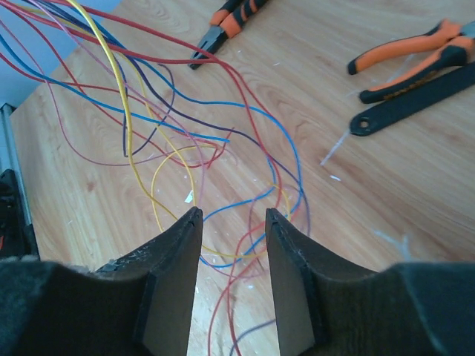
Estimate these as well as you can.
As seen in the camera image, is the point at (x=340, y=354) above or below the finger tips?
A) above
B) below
B)
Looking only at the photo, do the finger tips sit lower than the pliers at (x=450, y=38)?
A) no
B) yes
B)
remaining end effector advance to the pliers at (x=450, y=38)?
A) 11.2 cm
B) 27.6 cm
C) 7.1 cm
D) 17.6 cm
D)
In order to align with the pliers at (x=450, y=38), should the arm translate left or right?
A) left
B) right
B)
